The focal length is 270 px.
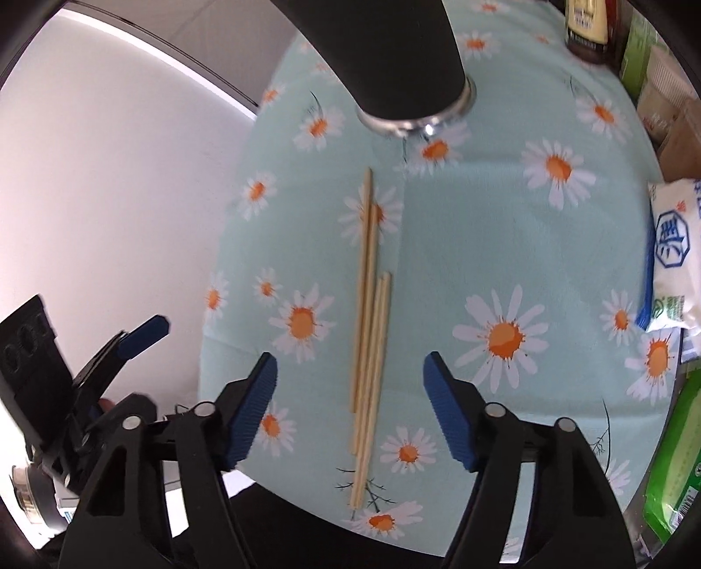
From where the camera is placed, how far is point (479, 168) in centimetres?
16.7

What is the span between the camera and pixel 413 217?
18.8 cm

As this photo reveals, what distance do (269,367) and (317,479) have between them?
15.8cm

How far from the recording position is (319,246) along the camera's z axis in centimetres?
22.3

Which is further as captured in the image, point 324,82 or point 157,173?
point 157,173

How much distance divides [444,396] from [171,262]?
1.474 metres

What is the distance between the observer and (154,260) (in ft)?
3.613

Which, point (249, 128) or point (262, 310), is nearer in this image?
point (262, 310)

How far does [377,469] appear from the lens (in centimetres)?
17.1

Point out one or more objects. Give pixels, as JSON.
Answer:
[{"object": "green packet", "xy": [670, 464]}]

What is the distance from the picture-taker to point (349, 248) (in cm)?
20.9

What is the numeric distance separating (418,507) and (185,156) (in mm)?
1631

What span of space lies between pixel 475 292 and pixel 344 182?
0.142m

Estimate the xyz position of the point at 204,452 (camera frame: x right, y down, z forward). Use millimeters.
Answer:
(-39, 44, 56)

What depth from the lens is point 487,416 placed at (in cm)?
6.9

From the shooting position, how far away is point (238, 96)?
1.219 m

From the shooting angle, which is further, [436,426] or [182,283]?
[182,283]

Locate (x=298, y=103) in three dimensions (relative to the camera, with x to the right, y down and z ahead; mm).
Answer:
(-62, -235, 274)
